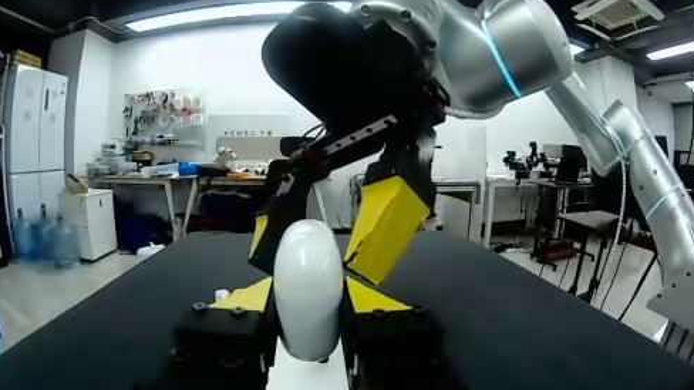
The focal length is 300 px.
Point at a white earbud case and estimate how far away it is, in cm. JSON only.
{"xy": [307, 286], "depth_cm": 9.0}
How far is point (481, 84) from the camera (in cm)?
27.6
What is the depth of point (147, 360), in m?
0.21
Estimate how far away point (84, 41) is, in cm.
257.6
